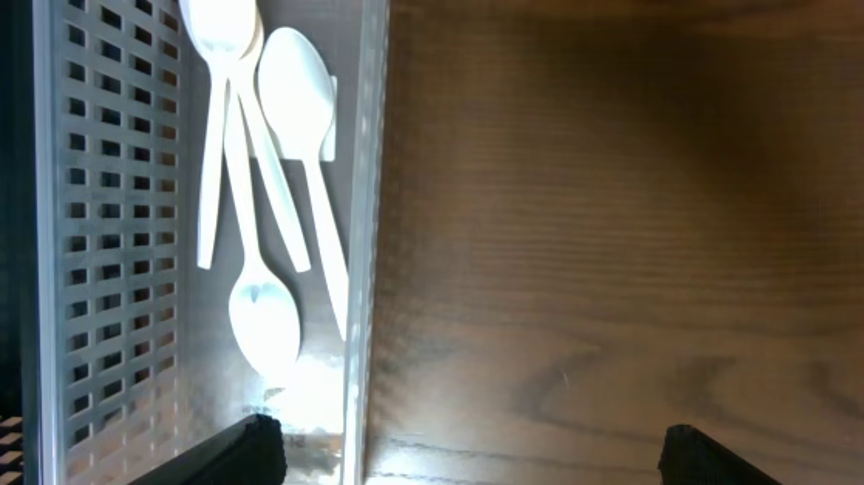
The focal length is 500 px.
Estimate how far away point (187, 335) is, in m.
0.278
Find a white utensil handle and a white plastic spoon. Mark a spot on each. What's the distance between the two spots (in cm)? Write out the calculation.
White utensil handle: pixel (329, 246), depth: about 27.2 cm
White plastic spoon: pixel (265, 322), depth: about 27.5 cm
Difference in the image plane: about 5.5 cm
Depth difference = 27.5 - 27.2 = 0.3 cm
Distance = sqrt(difference in the image plane^2 + depth difference^2) = sqrt(5.5^2 + 0.3^2) = 5.5 cm
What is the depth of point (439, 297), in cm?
28.3
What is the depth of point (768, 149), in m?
0.277
